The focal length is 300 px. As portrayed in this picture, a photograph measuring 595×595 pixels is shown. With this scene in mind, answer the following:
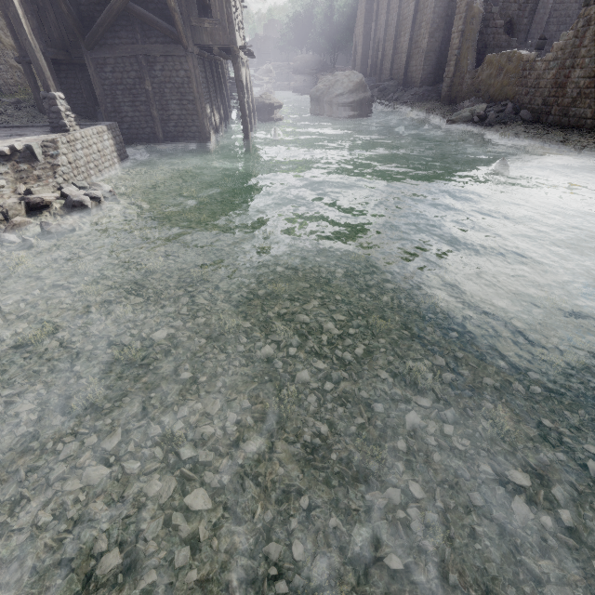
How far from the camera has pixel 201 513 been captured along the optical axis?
3.04 m

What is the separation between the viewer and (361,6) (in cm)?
4578

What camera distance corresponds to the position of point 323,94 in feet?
107

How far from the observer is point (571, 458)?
3535 millimetres

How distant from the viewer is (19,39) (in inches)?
633

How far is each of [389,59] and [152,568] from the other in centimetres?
4782

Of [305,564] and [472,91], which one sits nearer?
[305,564]

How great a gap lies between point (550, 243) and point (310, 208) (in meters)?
6.93

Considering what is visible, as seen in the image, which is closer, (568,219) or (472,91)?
(568,219)

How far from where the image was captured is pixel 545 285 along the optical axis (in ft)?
21.0

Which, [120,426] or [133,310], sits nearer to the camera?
[120,426]

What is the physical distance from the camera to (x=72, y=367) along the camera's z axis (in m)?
4.42

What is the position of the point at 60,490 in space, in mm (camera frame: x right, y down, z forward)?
(-2510, 2047, 3156)

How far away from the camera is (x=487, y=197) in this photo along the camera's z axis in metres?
11.0

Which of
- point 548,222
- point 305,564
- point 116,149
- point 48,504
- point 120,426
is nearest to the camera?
point 305,564

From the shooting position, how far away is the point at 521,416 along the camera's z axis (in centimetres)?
397

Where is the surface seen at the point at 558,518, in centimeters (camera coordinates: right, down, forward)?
(266, 225, 304)

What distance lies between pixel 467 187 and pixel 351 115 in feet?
73.6

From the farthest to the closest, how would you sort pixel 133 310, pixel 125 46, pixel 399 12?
pixel 399 12 → pixel 125 46 → pixel 133 310

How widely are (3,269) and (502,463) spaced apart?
9.54m

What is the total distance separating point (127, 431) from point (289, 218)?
291 inches

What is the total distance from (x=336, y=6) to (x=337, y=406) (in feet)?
243

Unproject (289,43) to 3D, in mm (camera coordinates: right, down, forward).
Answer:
(-2017, -64903, 75938)
